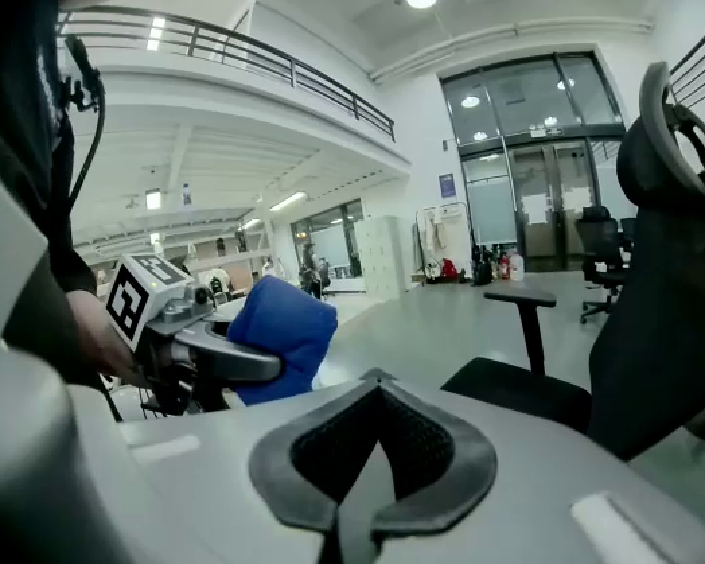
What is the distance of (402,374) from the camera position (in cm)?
149.3

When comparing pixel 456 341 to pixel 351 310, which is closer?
pixel 456 341

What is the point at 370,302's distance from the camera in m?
4.292

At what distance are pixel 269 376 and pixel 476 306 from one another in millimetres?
2759

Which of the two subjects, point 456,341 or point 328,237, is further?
point 328,237

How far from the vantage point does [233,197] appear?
3448 mm

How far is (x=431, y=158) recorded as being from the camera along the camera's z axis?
338.1cm

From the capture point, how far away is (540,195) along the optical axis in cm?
253.4

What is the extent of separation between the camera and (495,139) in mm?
2704

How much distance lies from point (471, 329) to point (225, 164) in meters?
3.718

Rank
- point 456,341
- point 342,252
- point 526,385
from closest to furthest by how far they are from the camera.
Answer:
point 526,385 < point 456,341 < point 342,252

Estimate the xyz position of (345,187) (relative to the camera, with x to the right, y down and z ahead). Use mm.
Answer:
(-220, -2318, 4779)

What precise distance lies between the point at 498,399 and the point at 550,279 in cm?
342.5

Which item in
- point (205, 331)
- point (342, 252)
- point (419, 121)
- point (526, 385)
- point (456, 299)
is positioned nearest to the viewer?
point (205, 331)

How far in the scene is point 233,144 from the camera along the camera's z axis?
2022 mm

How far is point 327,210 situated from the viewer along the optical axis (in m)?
5.634

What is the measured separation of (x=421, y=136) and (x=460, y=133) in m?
0.785

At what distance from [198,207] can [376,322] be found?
2319 millimetres

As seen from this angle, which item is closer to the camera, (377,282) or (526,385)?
(526,385)

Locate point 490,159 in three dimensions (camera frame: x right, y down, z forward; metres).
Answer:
(2.527, -2.337, 2.944)

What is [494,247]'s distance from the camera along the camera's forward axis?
331.0 cm

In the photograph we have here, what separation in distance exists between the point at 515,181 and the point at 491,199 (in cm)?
58.1

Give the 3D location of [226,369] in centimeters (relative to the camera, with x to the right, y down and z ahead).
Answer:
(-10.9, 7.4, 15.6)
